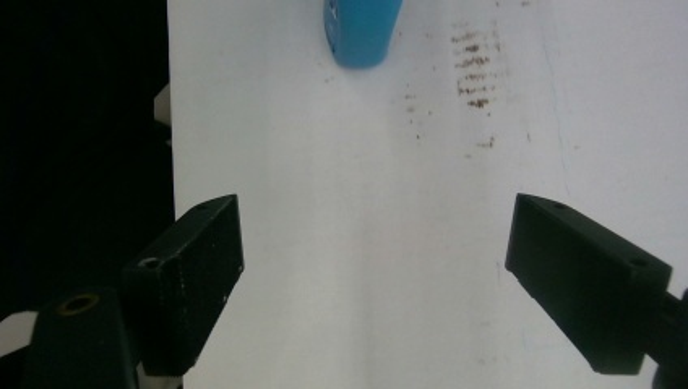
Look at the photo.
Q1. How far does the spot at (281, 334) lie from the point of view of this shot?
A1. The depth is 25.4 centimetres.

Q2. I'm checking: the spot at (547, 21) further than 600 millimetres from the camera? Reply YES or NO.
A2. NO

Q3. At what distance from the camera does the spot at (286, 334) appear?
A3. Its depth is about 25.4 centimetres.

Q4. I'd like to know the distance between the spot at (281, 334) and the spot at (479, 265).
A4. Looks like 15.4 centimetres.

